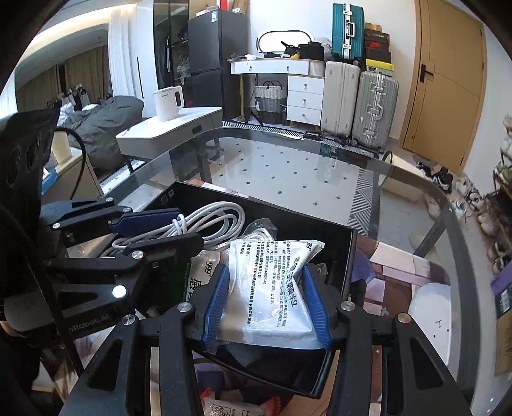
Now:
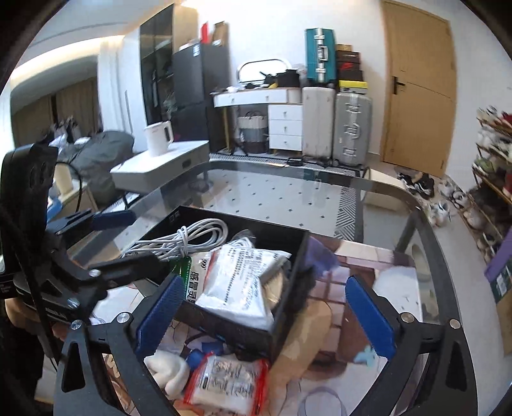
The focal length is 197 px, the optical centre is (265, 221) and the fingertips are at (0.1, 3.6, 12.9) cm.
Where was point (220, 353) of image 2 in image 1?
[220, 387]
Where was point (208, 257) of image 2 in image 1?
[215, 258]
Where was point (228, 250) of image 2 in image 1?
[241, 246]
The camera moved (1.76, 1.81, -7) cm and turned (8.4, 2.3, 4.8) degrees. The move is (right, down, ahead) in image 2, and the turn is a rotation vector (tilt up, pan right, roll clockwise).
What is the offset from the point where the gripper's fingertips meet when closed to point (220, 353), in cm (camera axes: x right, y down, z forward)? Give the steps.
In image 1: (220, 387)
Lens distortion: too large to triangulate
Estimated depth ≈ 16.1 cm
Right of the camera ≈ -4.5 cm
Down from the camera ≈ 13.1 cm
Offset = (right, down, depth) - fingertips = (-4.5, 13.1, 16.1) - (0.1, 3.6, 12.9) = (-4.6, 9.5, 3.2) cm
Between the fingers? no
